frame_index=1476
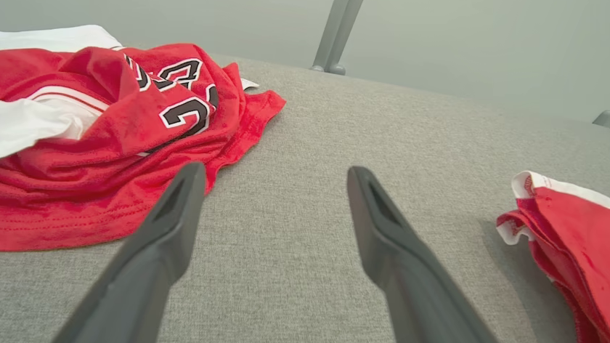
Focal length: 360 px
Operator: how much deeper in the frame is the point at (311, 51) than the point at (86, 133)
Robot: Approximately 55.3 cm.
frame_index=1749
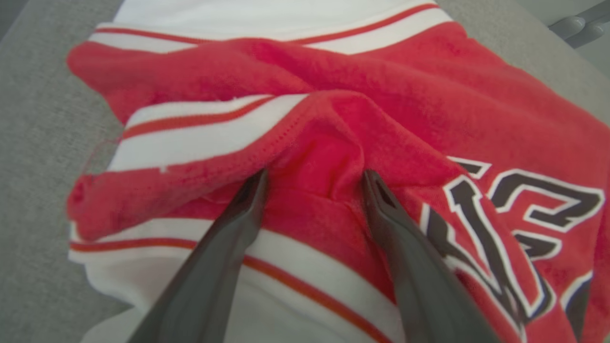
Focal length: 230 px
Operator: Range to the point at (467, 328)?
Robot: Approximately 5.0 cm.
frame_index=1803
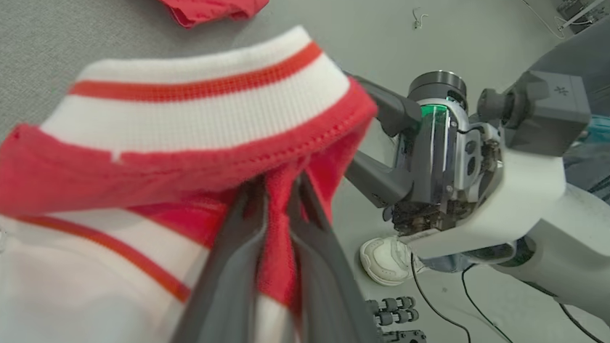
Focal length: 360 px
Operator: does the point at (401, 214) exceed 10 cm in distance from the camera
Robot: Yep.
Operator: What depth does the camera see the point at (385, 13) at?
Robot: Approximately 158.7 cm.
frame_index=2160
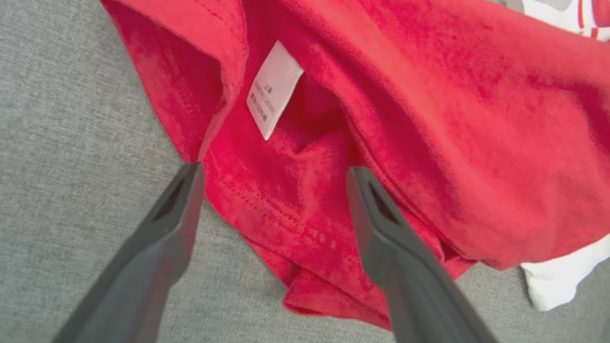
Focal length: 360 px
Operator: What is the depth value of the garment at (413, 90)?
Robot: Approximately 12.2 cm.
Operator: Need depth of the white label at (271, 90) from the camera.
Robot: Approximately 12.7 cm.
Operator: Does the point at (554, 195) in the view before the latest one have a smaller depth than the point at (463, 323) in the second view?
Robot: Nope.
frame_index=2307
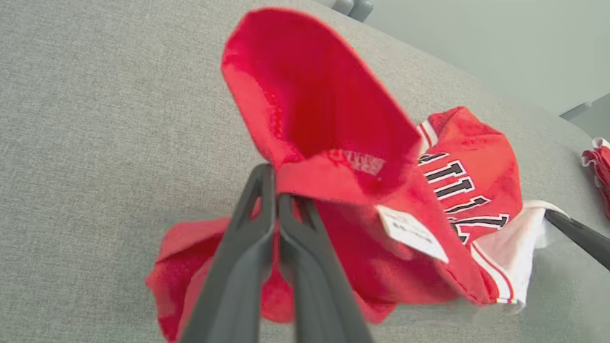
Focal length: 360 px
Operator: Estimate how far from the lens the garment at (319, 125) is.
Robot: Approximately 11.9 cm.
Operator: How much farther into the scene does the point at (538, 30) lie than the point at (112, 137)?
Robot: Approximately 66.2 cm.
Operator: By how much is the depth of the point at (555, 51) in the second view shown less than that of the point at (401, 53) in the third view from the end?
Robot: 138.9 cm.
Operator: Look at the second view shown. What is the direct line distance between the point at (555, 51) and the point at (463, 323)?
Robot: Approximately 17.5 cm.
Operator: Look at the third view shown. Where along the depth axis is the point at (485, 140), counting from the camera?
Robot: Approximately 20.2 cm.
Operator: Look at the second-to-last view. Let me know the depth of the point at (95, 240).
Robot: Approximately 12.1 cm.
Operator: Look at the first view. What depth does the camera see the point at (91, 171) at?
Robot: Approximately 19.0 cm.
